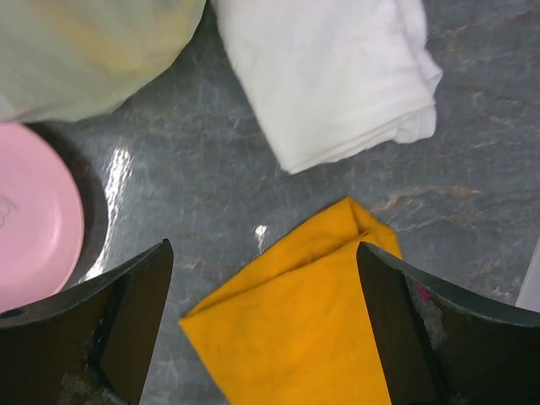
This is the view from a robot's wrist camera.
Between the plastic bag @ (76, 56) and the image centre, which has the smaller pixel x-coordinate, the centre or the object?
the object
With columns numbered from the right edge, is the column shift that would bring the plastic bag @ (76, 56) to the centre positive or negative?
negative
